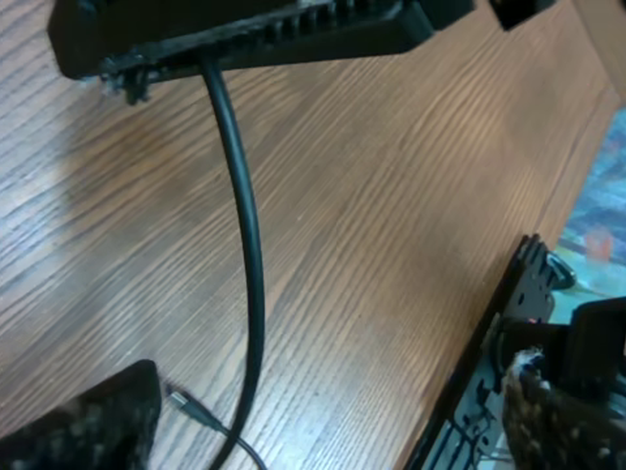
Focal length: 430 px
> Does the spot at pixel (x=450, y=75) or the spot at pixel (x=314, y=264) sit farther from the camera?
spot at pixel (x=450, y=75)
> Find the distance between the spot at pixel (x=389, y=193) and the camera. [cm] No need to be exact.
40
> How far back from the spot at pixel (x=238, y=54) is the spot at pixel (x=536, y=132) along the optical axis in cm? No need to be exact.
46
> quick q: the spot at pixel (x=586, y=384) under 39 cm from the cam?
Yes.
